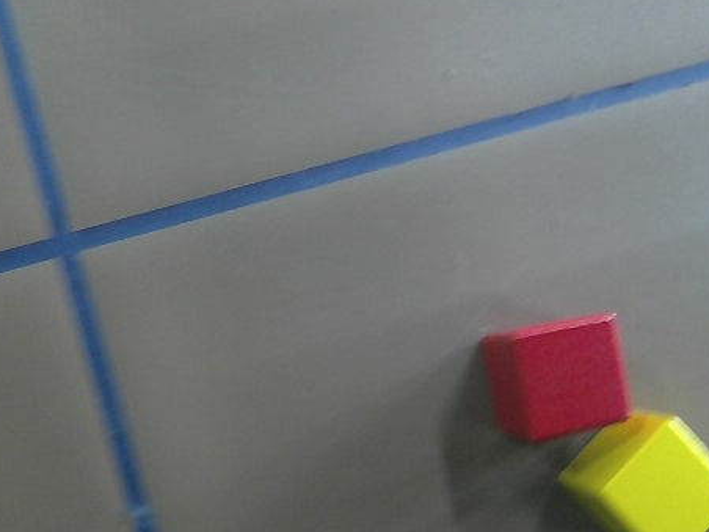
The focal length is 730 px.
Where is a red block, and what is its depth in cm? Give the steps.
Location: (557, 372)
Endpoints: (491, 391), (622, 366)
Span in pixels = √((622 - 491)² + (391 - 366)²) = 133 px
Actual span ≈ 6.3 cm
Distance from the camera = focal length · actual span / span in pixels = 730 · 6.3 / 133 = 34.6 cm
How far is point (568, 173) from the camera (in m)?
0.380
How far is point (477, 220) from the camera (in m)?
0.374
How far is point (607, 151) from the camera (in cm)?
38.3
